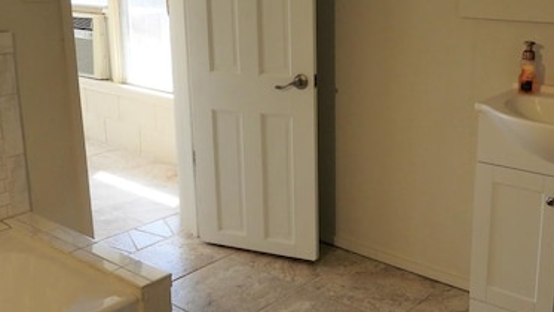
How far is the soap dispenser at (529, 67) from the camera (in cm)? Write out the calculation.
Opposite edges: (526, 41), (528, 93)
Real size ≈ 20.0 cm
Apparent size = sqrt((528 - 526)^2 + (93 - 41)^2) = 52 px
Focal length ≈ 680 px
Depth = focal length * real size / apparent size = 680 * 20.0 / 52 = 261.5 cm
